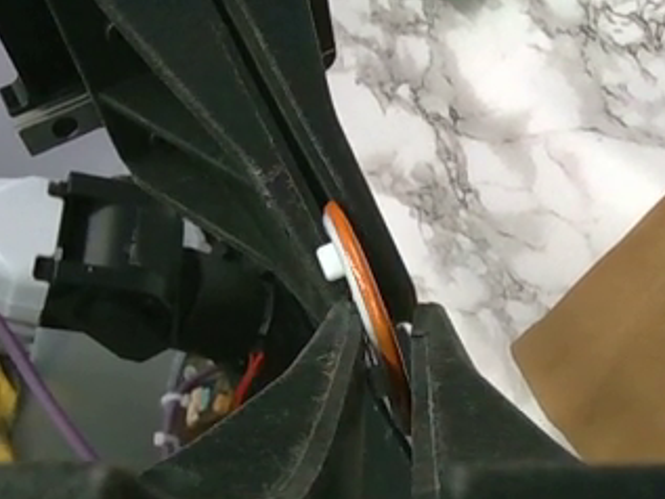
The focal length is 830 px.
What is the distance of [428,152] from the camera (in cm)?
47.8

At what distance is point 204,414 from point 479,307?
23.1 cm

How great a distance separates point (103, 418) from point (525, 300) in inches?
15.59

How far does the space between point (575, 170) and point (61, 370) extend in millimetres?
512

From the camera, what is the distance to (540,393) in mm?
350

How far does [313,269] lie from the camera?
0.514 feet

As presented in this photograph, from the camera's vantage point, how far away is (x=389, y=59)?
53.5cm

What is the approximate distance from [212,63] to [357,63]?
0.423 m

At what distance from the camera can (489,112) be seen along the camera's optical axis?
0.450 metres

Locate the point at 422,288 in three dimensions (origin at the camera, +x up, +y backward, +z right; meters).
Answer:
(-0.021, -0.448, 0.050)

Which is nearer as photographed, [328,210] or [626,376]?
[328,210]

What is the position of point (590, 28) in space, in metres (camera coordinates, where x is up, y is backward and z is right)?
(0.115, -0.413, 0.134)

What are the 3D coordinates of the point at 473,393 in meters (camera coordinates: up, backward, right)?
(-0.018, -0.101, 0.017)

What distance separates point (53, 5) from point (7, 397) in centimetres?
67.9

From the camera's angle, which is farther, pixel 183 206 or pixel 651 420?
pixel 651 420

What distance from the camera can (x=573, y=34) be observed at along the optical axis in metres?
0.420

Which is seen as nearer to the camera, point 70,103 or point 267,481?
point 267,481

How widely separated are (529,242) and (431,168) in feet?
0.303

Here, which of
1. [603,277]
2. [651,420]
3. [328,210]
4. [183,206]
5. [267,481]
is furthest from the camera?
[603,277]

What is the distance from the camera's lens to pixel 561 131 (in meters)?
0.407

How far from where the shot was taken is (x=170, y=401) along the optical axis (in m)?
0.595

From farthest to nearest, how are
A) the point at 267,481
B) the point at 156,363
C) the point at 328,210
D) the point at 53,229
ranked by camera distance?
the point at 156,363
the point at 53,229
the point at 328,210
the point at 267,481

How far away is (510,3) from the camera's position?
1.521ft
